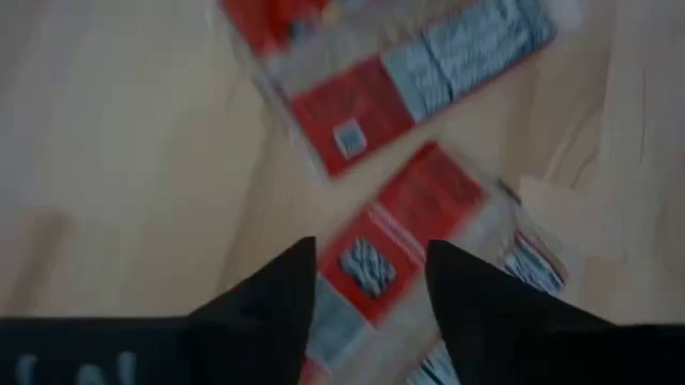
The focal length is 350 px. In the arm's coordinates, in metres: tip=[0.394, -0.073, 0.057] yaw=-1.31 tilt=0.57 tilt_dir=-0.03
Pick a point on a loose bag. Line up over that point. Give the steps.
Loose bag: pixel (375, 229)
Where the gripper would land: (345, 259)
Gap right in the image ≈ 0.014 m
Gap up in the image ≈ 0.015 m
Image right, in the arm's axes = (cos(yaw), sin(yaw)) = (cos(-1.31), sin(-1.31)) = (0.258, -0.966)
Image up, in the arm's axes = (-sin(yaw), cos(yaw)) = (0.966, 0.258)
Move = gap right · image right + gap up · image up = 0.014 · (0.258, -0.966) + 0.015 · (0.966, 0.258) = (0.018, -0.010) m
New position = tip + move = (0.394, -0.073) + (0.018, -0.010) = (0.412, -0.083) m
Distance to move = √(0.018² + (-0.010)²) = 0.021 m
Lined up already (within 0.02 m)? 0.021 ≥ 0.02, so no
